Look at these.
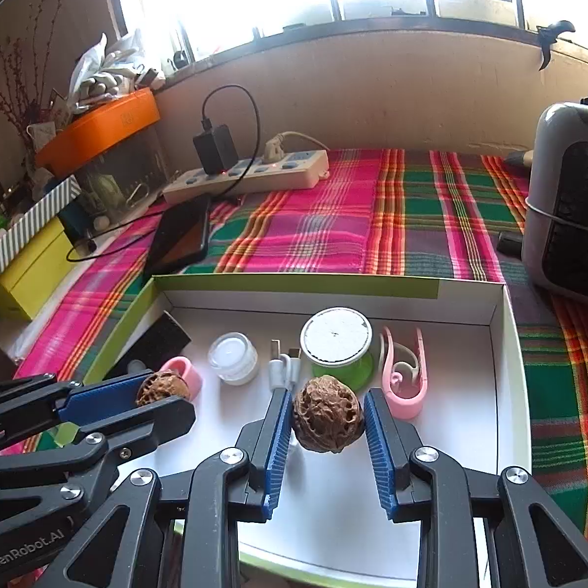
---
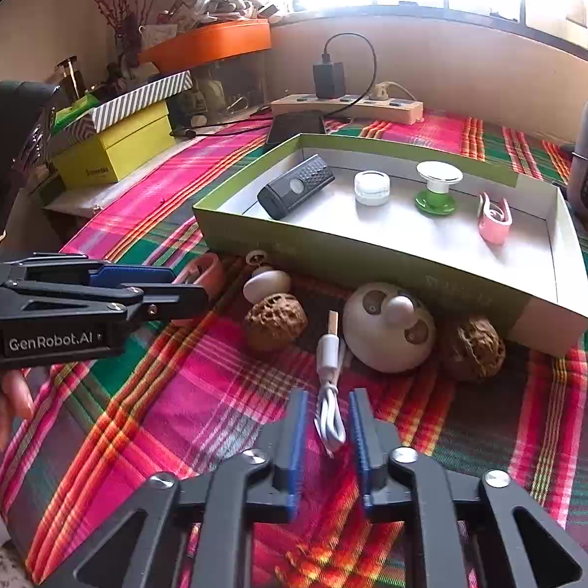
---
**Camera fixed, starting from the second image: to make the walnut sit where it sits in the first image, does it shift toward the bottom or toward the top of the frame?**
Toward the bottom

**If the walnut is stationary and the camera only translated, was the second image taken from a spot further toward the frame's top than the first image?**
No

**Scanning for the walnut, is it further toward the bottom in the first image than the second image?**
Yes

